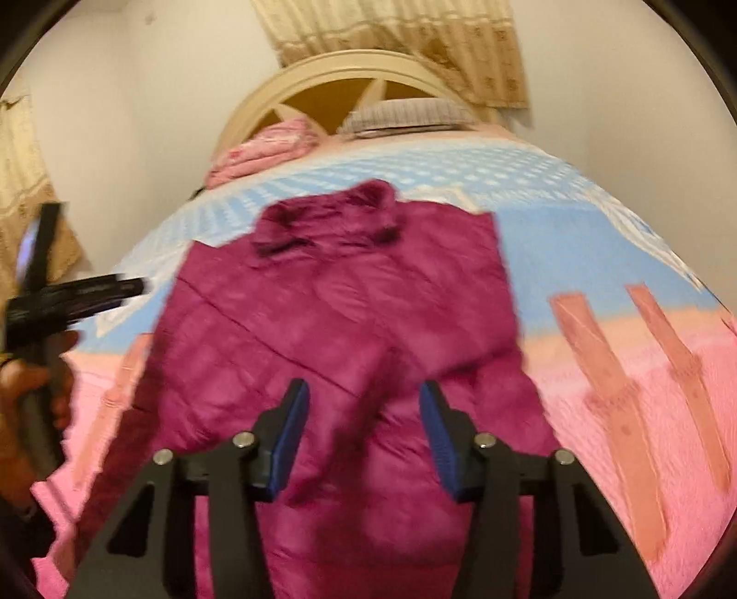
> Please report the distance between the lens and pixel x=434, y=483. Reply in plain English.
Pixel x=434, y=483 sits 5.8 inches from the camera.
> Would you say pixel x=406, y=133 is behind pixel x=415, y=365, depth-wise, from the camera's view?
yes
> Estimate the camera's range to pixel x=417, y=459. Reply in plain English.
Looking through the camera, pixel x=417, y=459 is about 6.4 inches away.
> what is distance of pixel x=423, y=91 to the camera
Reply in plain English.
The estimated depth of pixel x=423, y=91 from the camera is 45.3 inches.
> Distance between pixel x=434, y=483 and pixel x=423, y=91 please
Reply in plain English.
The estimated distance from pixel x=423, y=91 to pixel x=434, y=483 is 65.8 inches.
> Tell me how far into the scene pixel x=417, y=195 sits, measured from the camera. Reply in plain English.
The estimated depth of pixel x=417, y=195 from the camera is 19.6 inches.
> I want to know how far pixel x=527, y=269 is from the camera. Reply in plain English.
The distance from the camera to pixel x=527, y=269 comes out to 11.2 inches.
